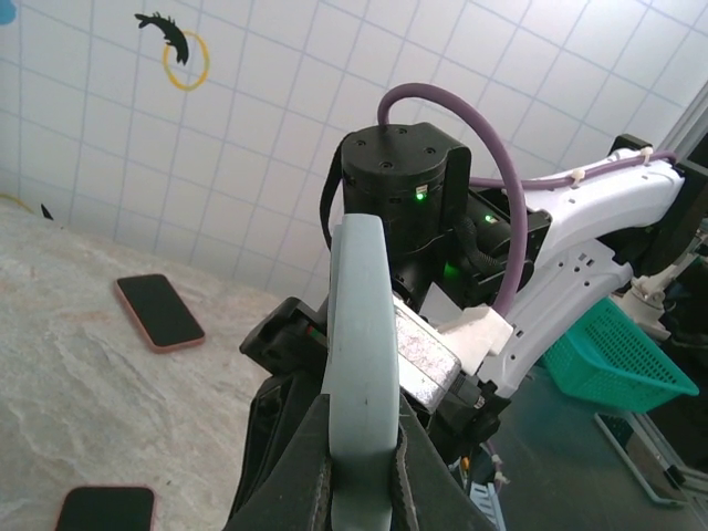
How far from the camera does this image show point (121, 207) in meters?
0.74

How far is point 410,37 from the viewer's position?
0.62m

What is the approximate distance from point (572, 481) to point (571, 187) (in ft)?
1.61

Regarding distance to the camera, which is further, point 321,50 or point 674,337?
point 674,337

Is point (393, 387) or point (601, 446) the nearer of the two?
point (393, 387)

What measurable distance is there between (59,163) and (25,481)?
1.732 feet

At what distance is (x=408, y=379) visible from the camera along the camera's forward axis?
154 mm

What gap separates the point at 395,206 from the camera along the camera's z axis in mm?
224

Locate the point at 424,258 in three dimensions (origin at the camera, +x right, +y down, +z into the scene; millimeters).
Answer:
(44, -6, 269)

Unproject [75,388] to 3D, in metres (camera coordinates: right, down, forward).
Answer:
(-0.294, 0.128, 0.455)

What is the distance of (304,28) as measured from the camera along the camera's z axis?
61.5 centimetres

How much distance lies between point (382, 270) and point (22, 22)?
0.78 metres

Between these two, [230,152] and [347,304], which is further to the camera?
[230,152]

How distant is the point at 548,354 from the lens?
0.85 m

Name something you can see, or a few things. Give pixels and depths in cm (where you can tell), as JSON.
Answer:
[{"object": "green basket", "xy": [620, 360]}, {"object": "case", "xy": [360, 332], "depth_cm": 7.8}]

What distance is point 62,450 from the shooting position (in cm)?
39.9

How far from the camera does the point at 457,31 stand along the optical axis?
61.9 cm

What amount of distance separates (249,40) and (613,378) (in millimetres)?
822
